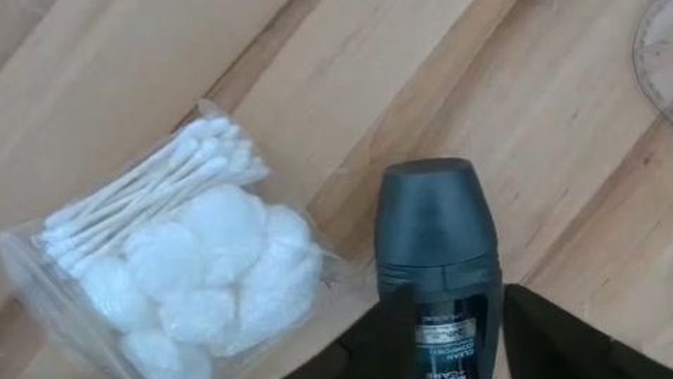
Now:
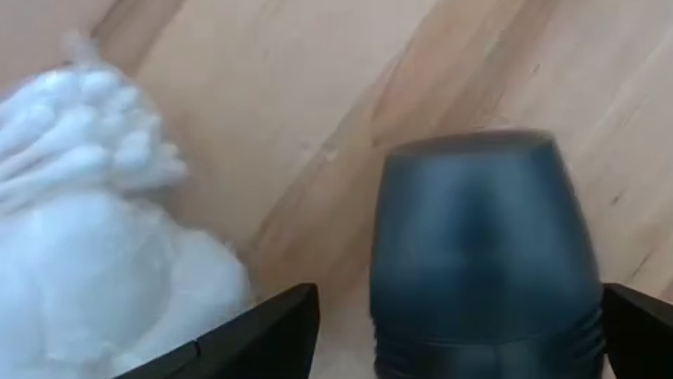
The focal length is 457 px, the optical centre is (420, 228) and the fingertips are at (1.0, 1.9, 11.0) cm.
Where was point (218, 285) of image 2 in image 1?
[294, 235]
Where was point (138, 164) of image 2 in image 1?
[243, 167]
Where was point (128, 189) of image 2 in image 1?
[240, 182]
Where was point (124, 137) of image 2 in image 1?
[234, 152]
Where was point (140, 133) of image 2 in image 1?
[242, 150]
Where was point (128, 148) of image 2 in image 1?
[237, 159]
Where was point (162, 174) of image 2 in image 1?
[256, 173]
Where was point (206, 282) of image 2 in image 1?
[287, 233]
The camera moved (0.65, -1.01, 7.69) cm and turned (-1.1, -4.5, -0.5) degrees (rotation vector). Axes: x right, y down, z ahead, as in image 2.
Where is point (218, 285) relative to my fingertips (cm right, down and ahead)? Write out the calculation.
Same point in image 1: (294, 235)
Lens distortion: small
Without the rotation = (294, 235) rotated by (1.1, 4.5, 0.5) degrees = (332, 225)
Disparity in x = 332 - 218 = 114 px
Pixels from centre = 332 - 420 = -88 px
Depth = (focal length * move right - pixels from centre * move ahead) / disparity = (457 * 0.65 - (-88) * 7.69) / 114 = (297.05 - (-676.72)) / 114 = 973.77 / 114 = 8.5 cm
Right of the camera = (x - centre x) * depth / focal length = (218 - 420) * 8.5 / 457 = -3.8 cm
Down from the camera = (y - centre y) * depth / focal length = (285 - 228) * 8.5 / 457 = 1.1 cm
Offset = (right, down, depth) - fingertips = (-3.8, 1.1, 8.5) - (1.0, 1.9, 11.0) = (-4.8, -0.8, -2.5) cm
Between the fingers? maybe
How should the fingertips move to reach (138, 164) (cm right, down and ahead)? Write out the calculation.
Same point in image 1: (243, 167)
Lens distortion: small
Without the rotation = (243, 167) rotated by (1.1, 4.5, 0.5) degrees = (283, 158)
Disparity in x = 283 - 138 = 145 px
Pixels from centre = 283 - 420 = -137 px
Depth = (focal length * move right - pixels from centre * move ahead) / disparity = (457 * 0.65 - (-137) * 7.69) / 145 = (297.05 - (-1053.53)) / 145 = 1350.58 / 145 = 9.3 cm
Right of the camera = (x - centre x) * depth / focal length = (138 - 420) * 9.3 / 457 = -5.7 cm
Down from the camera = (y - centre y) * depth / focal length = (164 - 228) * 9.3 / 457 = -1.3 cm
Offset = (right, down, depth) - fingertips = (-5.7, -1.3, 9.3) - (1.0, 1.9, 11.0) = (-6.7, -3.2, -1.7) cm
Between the fingers? no
